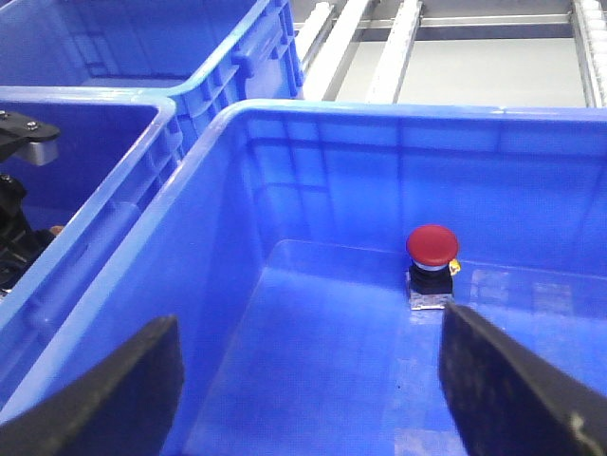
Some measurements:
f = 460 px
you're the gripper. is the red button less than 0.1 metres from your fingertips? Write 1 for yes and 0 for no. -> 0
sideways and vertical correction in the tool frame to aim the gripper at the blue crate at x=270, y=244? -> left by 0.032 metres / down by 0.113 metres
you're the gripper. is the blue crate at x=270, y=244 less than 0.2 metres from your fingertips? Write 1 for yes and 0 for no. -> 0
